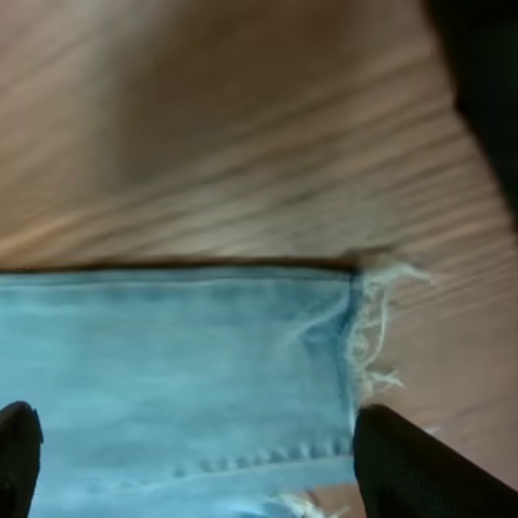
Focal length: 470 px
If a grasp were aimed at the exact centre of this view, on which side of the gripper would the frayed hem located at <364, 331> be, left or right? right
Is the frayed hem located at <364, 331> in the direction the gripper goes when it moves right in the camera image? yes
